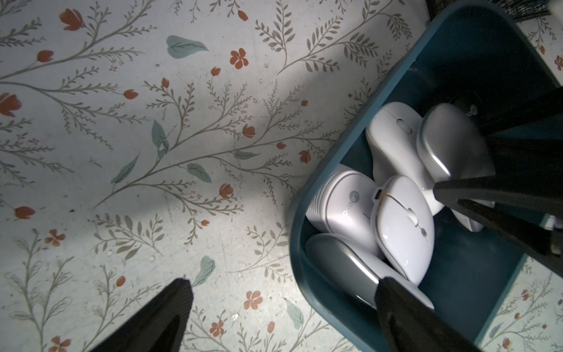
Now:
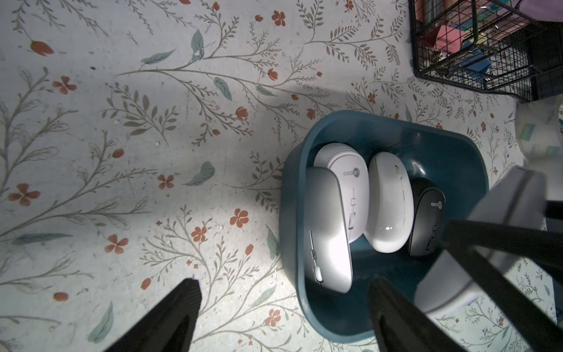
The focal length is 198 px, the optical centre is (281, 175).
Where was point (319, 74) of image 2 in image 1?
[304, 103]
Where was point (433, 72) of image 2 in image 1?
hidden
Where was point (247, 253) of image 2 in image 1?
[270, 331]
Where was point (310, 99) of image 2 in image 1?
[300, 139]
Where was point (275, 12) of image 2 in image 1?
[233, 53]
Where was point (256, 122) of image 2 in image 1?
[244, 194]
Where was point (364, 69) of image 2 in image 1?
[362, 68]
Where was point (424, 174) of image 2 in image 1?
hidden
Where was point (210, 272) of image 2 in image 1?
out of view
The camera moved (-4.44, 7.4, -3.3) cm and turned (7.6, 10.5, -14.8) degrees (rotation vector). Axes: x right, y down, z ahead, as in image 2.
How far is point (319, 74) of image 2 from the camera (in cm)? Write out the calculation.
Same point in image 1: (304, 103)
Lens distortion: small, but non-square pixels can throw off triangulation
Estimated depth ≈ 22.7 cm
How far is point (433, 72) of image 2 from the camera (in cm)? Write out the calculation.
Same point in image 1: hidden, so can't triangulate
Estimated depth ≈ 30.3 cm
